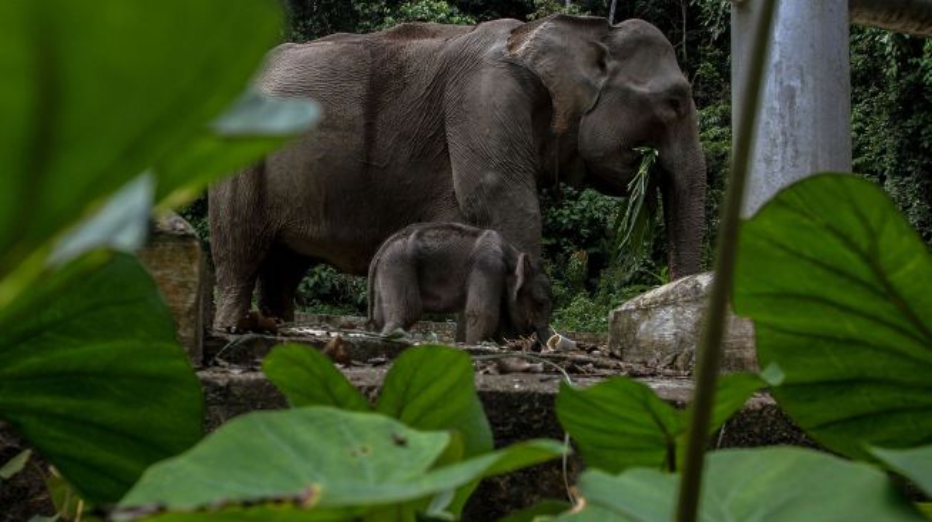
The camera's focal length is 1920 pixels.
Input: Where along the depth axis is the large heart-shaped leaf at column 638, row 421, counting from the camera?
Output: The depth is 3.579 metres.
